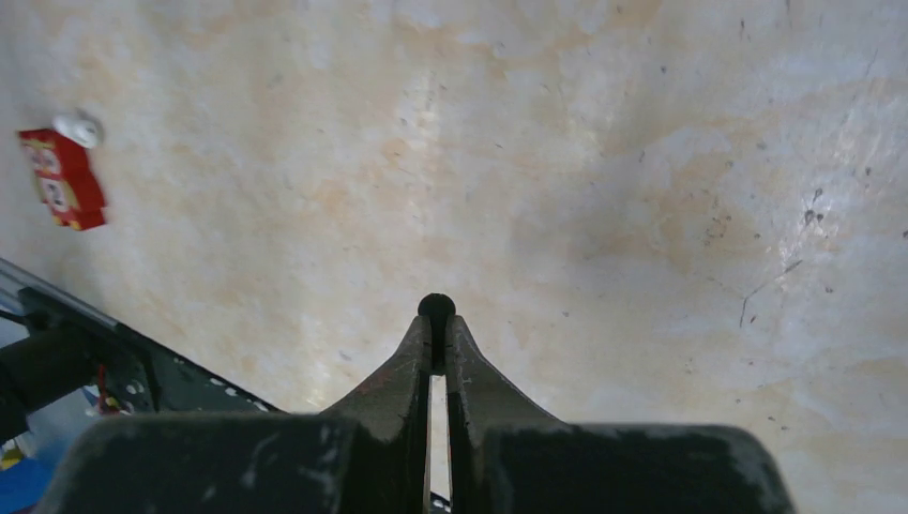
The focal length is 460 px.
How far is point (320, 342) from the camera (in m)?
0.28
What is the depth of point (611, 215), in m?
0.18
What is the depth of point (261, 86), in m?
0.23
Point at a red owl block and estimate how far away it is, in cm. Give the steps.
Pixel: (67, 186)
Edge pixels: (45, 129), (84, 229)
Size in pixels = sqrt((84 - 45)^2 + (229 - 129)^2) = 107 px
Real size ≈ 7.2 cm
Distance from the camera = focal length * real size / size in pixels = 460 * 7.2 / 107 = 31.0 cm
